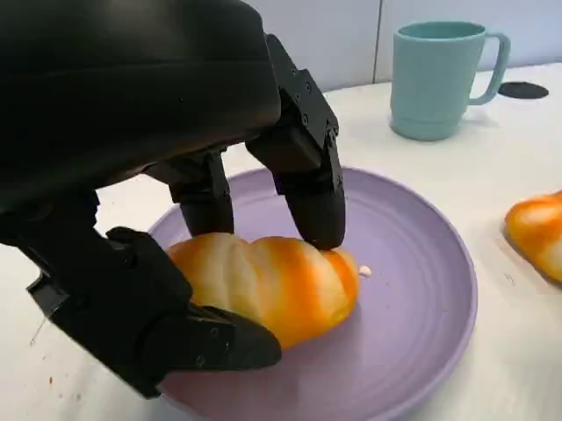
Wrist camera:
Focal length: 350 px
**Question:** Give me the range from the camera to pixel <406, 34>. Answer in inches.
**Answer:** approximately 13 inches

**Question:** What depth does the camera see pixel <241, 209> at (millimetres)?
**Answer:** approximately 278 millimetres

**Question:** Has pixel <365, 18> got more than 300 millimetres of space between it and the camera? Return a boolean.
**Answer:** true

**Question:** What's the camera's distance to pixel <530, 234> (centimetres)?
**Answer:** approximately 21 centimetres

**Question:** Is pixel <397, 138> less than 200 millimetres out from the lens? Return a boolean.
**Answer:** false

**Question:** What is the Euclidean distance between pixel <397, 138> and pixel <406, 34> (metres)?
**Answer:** approximately 0.10 metres

